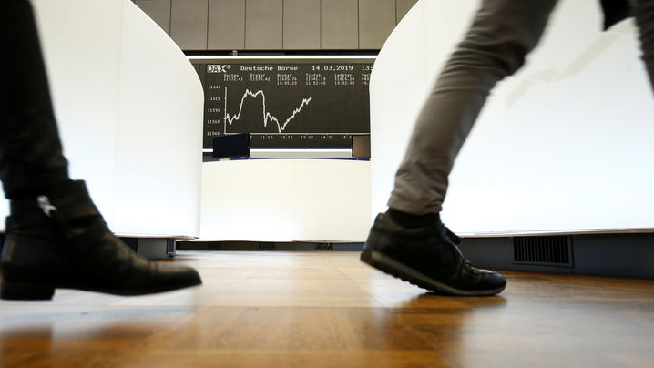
(1) Longest side of the black leather shoe at [76, 252] — how long? Roughly is fine. Spell it out.
Solution: two hundred eighty millimetres
(2) How much distance separates the camera from the shoe sole at [50, 290]? Roughly is fine. Spell it out.
Solution: eight hundred ninety-seven millimetres
